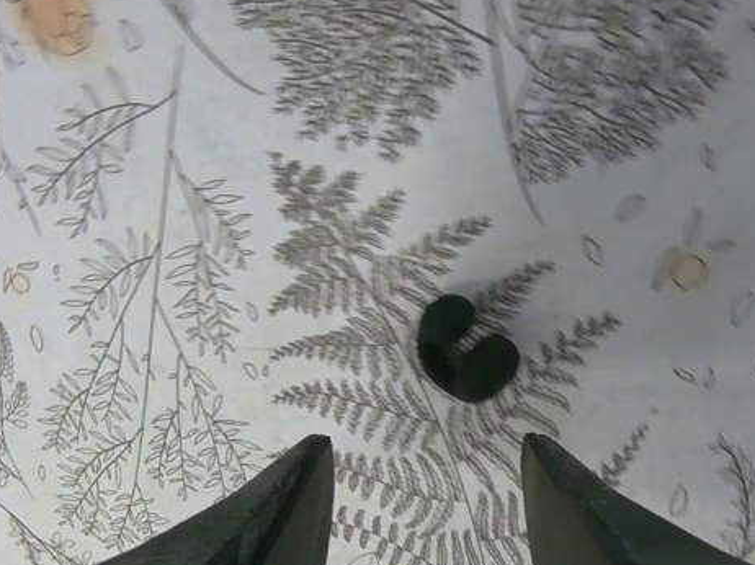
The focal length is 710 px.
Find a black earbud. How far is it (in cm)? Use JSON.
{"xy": [468, 374], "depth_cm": 16.8}
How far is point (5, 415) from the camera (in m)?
0.220
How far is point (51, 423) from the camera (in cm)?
21.6
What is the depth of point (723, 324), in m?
0.158
